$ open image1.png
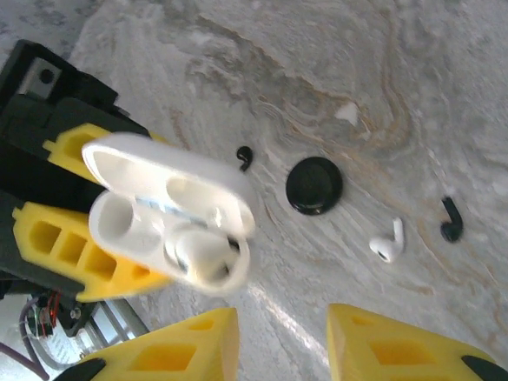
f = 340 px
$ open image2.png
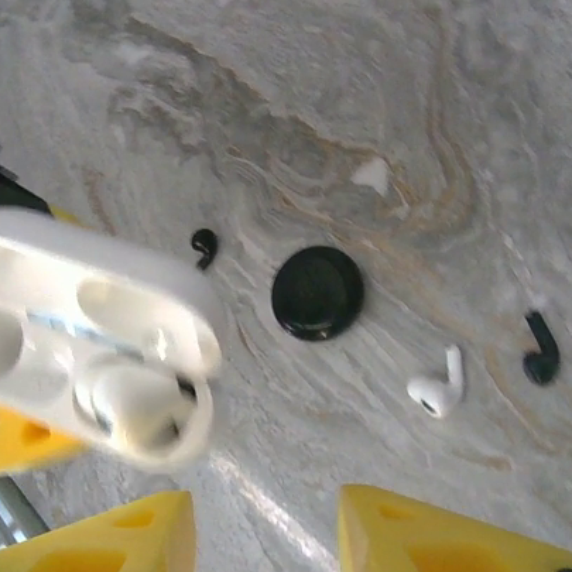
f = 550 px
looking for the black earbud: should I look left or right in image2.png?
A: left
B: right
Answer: B
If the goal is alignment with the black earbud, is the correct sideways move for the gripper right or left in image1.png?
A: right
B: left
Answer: A
